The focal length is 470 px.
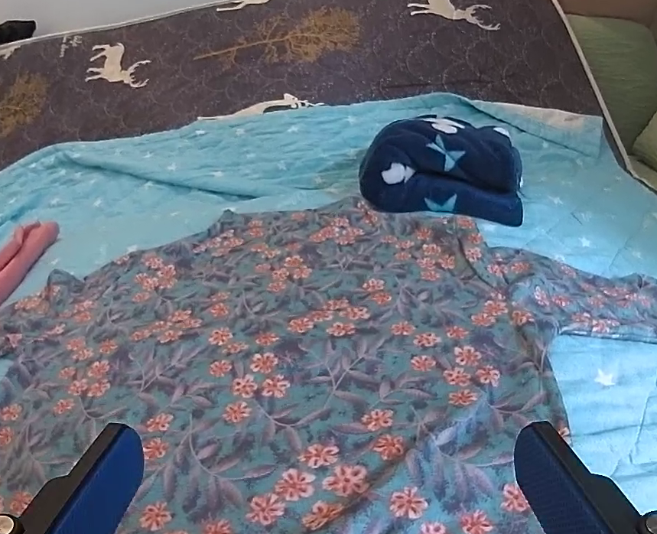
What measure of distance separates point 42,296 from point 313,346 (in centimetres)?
34.7

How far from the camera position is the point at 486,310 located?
352mm

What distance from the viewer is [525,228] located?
1.747 feet

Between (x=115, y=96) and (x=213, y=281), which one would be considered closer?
(x=213, y=281)

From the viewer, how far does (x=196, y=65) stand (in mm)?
1152

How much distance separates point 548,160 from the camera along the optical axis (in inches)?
34.29

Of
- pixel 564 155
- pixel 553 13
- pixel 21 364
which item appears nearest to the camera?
pixel 21 364

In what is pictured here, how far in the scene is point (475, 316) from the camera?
0.348 metres

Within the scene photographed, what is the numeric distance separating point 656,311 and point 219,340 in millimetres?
413

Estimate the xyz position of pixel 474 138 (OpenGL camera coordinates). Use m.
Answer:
(0.173, 0.154, -0.532)

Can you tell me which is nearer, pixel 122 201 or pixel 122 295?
pixel 122 295

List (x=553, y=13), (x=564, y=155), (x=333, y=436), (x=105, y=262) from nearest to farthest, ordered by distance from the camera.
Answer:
(x=333, y=436)
(x=105, y=262)
(x=564, y=155)
(x=553, y=13)

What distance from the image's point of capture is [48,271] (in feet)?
1.830

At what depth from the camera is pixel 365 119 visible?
0.946m

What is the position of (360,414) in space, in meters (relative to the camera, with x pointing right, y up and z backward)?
(0.019, -0.085, -0.265)

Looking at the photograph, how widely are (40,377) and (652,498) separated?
1.436ft

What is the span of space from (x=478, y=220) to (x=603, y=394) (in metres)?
0.286

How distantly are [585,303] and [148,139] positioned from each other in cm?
96.3

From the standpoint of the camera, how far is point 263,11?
1192 mm

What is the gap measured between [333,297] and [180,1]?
1.308m

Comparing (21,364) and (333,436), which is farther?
(21,364)

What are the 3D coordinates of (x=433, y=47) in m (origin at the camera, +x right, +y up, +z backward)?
(0.256, 0.546, -1.060)

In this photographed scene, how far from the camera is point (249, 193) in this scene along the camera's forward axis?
854mm
